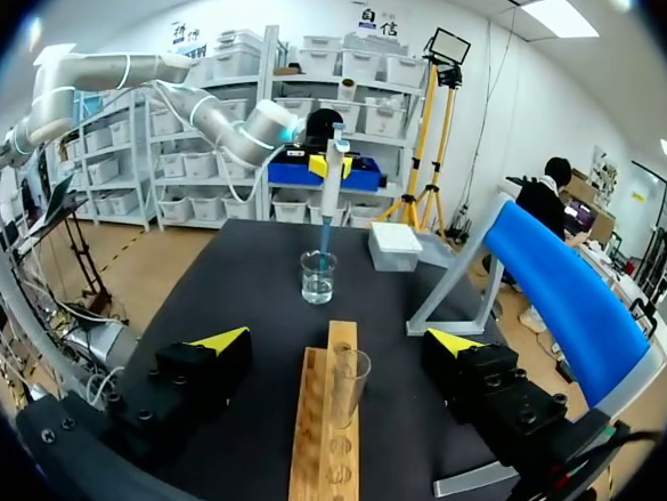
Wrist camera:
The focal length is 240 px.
In camera coordinates, the rack at 327,438 has a depth of 174 millimetres.
In camera coordinates, pixel 374,332 has a depth of 397 millimetres.
In camera coordinates, pixel 307,279 has a depth of 420 millimetres.
In camera coordinates, the tube at 349,386 has a depth of 129 millimetres.
In camera coordinates, pixel 250,284 has a depth of 475 millimetres.
